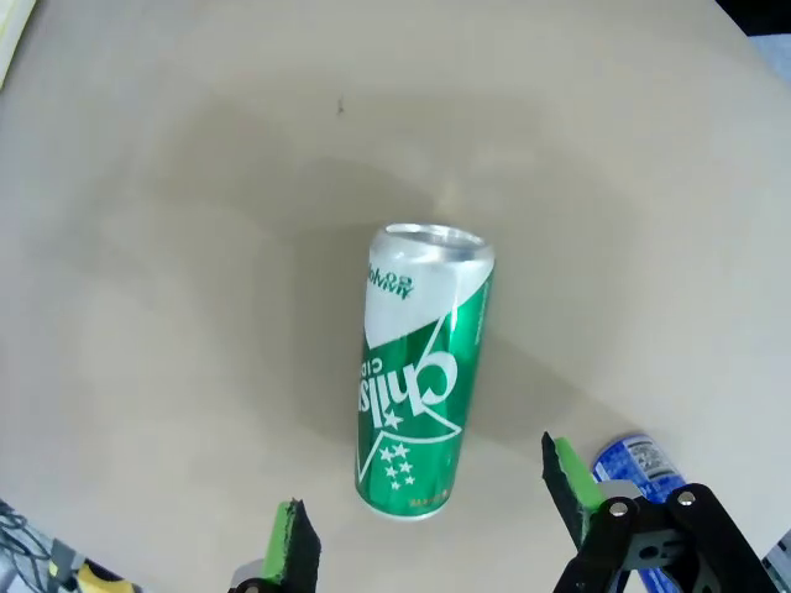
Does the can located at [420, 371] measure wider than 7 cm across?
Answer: no
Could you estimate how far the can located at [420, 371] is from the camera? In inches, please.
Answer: Around 7.0 in.
